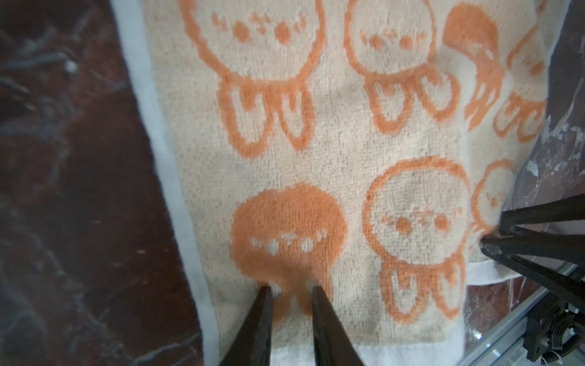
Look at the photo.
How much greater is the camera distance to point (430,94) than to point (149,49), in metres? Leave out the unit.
0.028
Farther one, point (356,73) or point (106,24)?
point (356,73)
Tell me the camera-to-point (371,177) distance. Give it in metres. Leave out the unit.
0.095
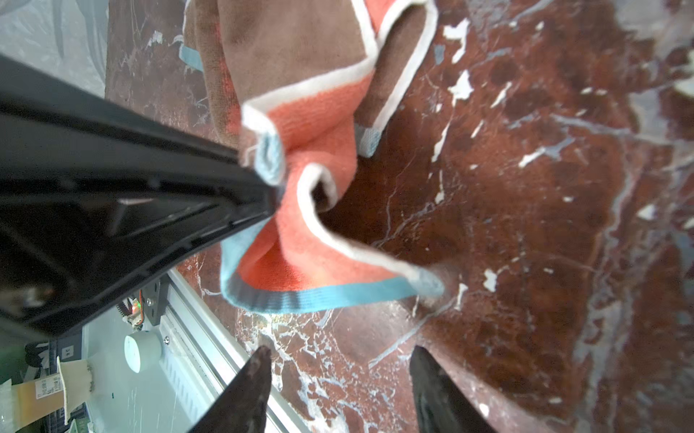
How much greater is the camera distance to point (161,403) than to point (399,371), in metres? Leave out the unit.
0.191
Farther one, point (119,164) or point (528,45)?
point (528,45)
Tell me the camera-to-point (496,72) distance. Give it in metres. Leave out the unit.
0.103
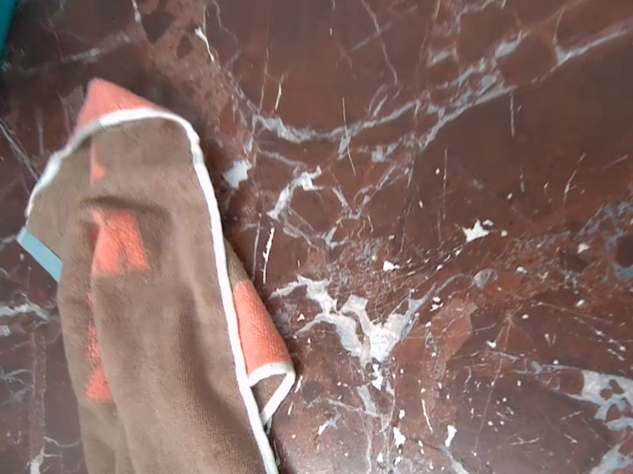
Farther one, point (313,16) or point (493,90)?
point (313,16)
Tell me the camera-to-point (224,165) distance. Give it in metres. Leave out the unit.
0.300
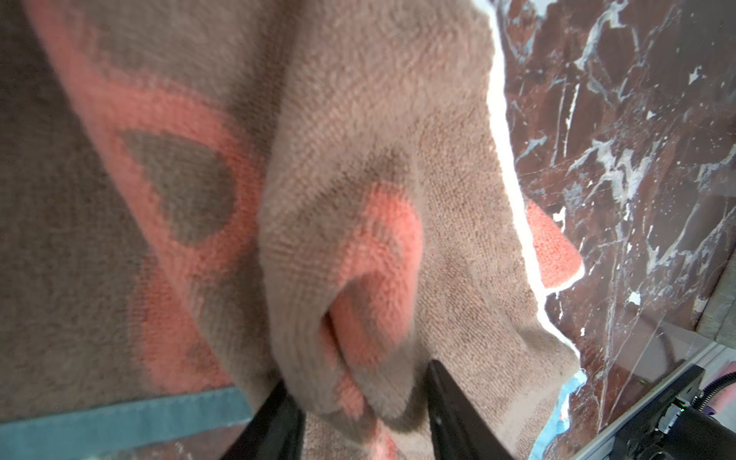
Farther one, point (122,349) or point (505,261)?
point (505,261)
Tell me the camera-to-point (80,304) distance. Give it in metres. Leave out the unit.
0.068
